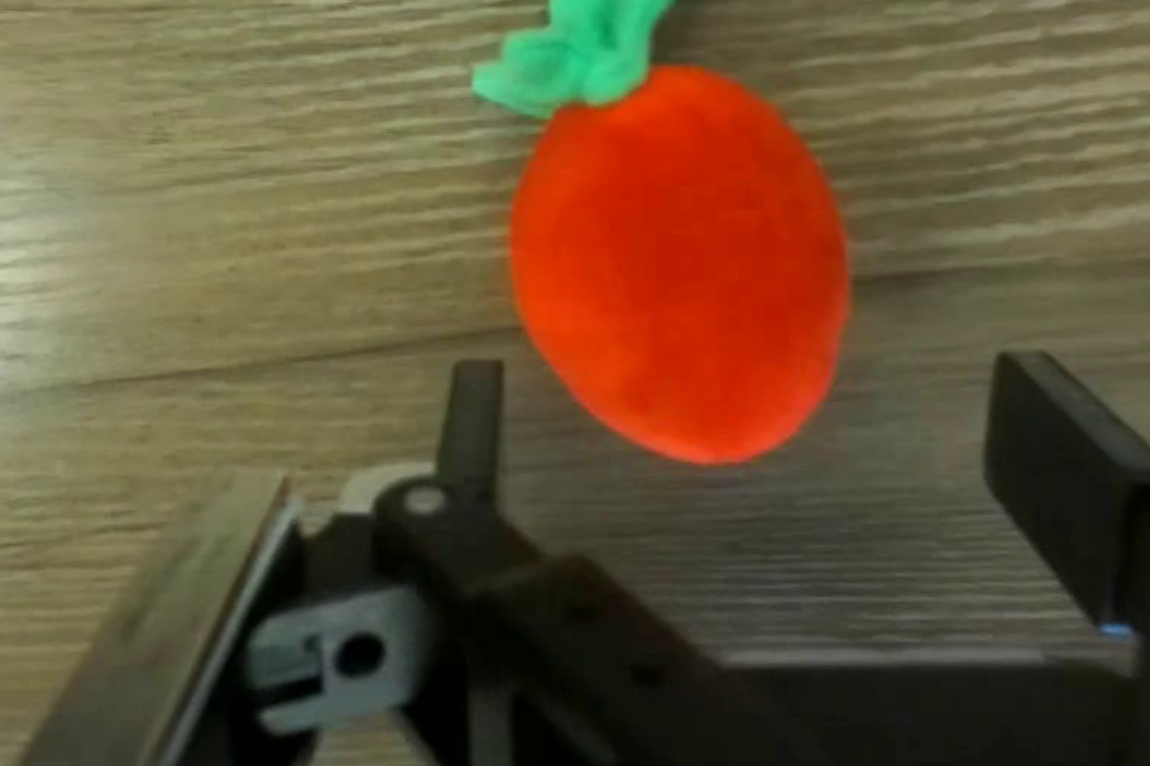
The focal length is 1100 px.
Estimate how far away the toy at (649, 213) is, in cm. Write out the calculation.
Actual span: about 7.9 cm
Edge pixels: (533, 30), (790, 435)
Span in pixels = sqrt((790 - 533)^2 + (435 - 30)^2) = 480 px
Depth = focal length * actual span / span in pixels = 1100 * 7.9 / 480 = 18.1 cm
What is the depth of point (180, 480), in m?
0.227
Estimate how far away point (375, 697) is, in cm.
11.6
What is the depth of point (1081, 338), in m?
0.203
